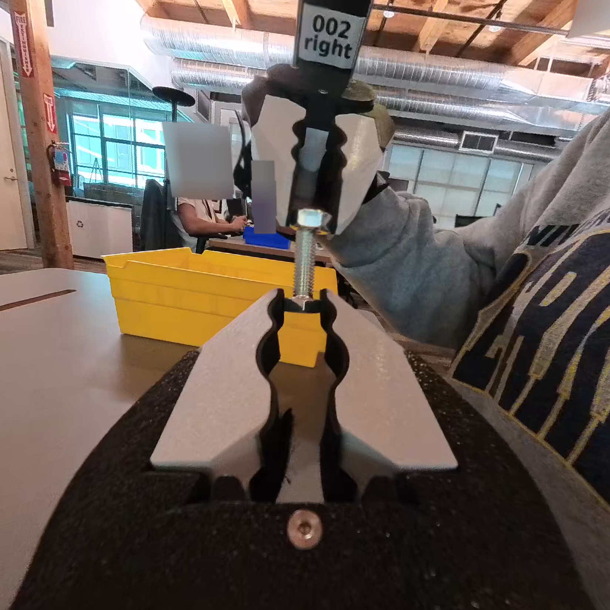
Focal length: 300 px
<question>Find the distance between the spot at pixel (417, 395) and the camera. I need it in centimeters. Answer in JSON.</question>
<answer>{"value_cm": 7.9}</answer>
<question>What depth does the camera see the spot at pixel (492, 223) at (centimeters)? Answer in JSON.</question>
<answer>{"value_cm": 34.5}</answer>
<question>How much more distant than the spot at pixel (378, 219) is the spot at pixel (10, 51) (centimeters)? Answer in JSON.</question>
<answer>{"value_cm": 343.3}</answer>
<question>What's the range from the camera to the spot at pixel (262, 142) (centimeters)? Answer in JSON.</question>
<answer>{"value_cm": 14.8}</answer>
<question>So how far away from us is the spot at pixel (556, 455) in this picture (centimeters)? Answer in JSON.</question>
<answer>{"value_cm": 18.4}</answer>
